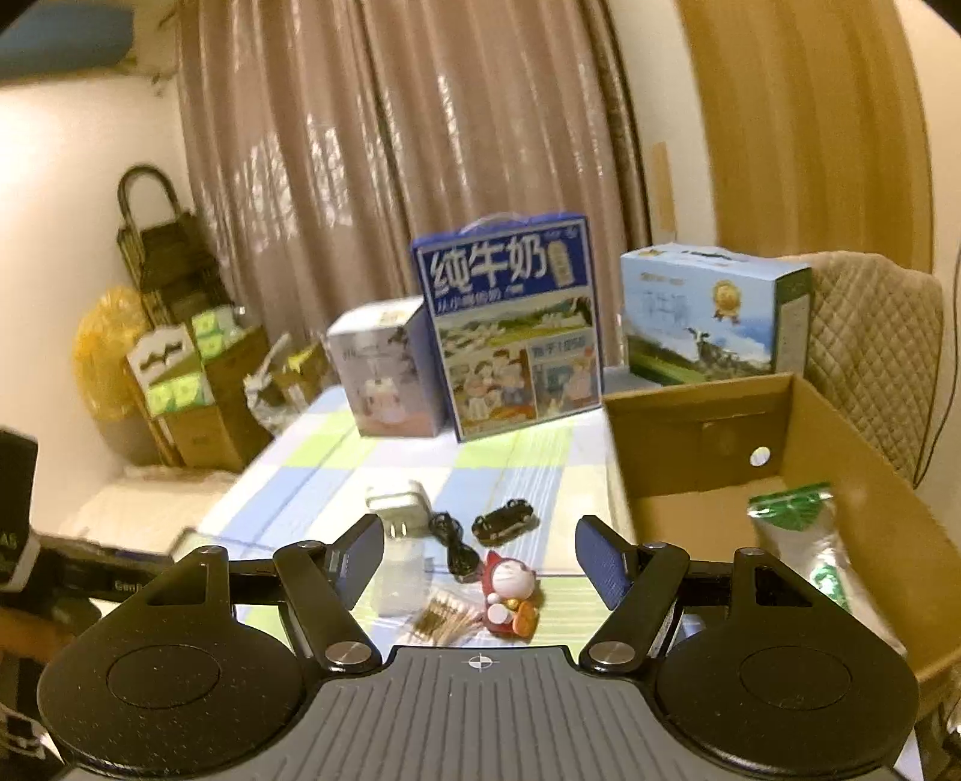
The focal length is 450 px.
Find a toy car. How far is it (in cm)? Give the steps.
Pixel: (509, 521)
Opposite edges: (476, 538), (532, 508)
Size in pixels = √((532 - 476)² + (538 - 508)²) = 64 px
Physical size ≈ 6.4 cm
Depth = focal length · physical size / size in pixels = 450 · 6.4 / 64 = 45.0 cm
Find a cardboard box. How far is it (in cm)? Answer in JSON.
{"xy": [382, 356], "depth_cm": 60.8}
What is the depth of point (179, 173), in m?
1.579
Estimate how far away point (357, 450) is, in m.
0.666
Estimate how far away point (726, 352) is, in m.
0.522
